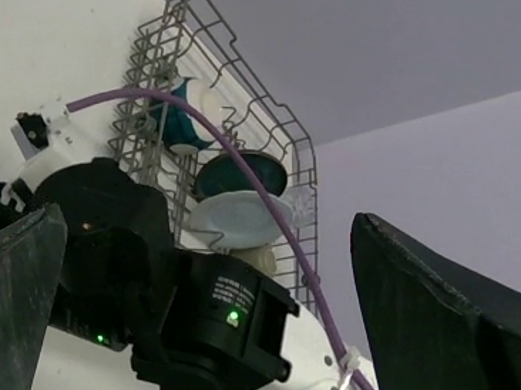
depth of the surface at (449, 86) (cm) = 106.3
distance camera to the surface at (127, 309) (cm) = 31.7
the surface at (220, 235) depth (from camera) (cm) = 82.2
